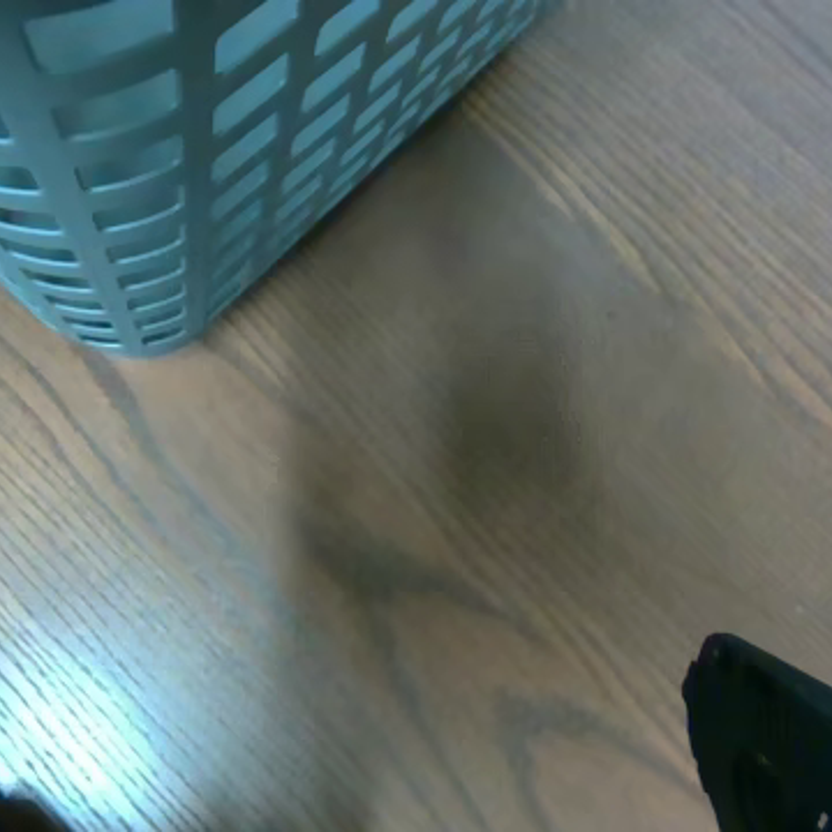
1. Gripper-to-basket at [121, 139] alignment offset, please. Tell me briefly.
It needs 4.1 centimeters to the left and 5.5 centimeters up.
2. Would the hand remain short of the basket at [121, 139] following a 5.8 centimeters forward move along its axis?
Yes
